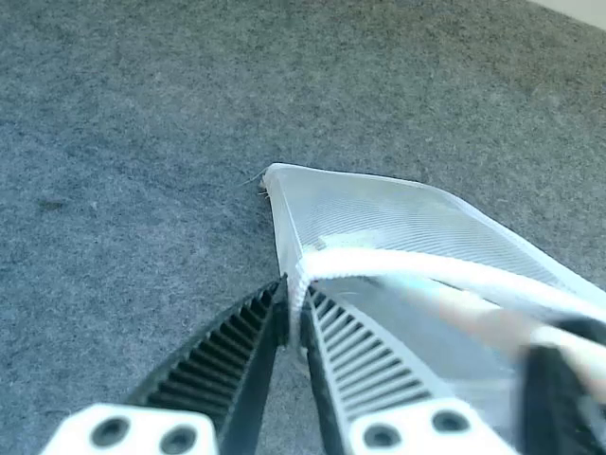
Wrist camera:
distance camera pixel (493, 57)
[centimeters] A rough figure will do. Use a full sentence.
The camera depth at pixel (493, 57) is 37 cm.
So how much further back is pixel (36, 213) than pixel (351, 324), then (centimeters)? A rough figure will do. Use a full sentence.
Taking pixel (351, 324) as the reference, pixel (36, 213) is farther away by 17 cm.
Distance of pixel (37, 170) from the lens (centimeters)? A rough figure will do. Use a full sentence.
Measured from the camera, pixel (37, 170) is 30 cm away.
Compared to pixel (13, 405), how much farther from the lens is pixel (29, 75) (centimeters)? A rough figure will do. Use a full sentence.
In this image, pixel (29, 75) is behind pixel (13, 405) by roughly 6 cm.
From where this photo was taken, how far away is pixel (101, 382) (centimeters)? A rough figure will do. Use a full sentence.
Seen from the camera, pixel (101, 382) lies at a depth of 26 cm.
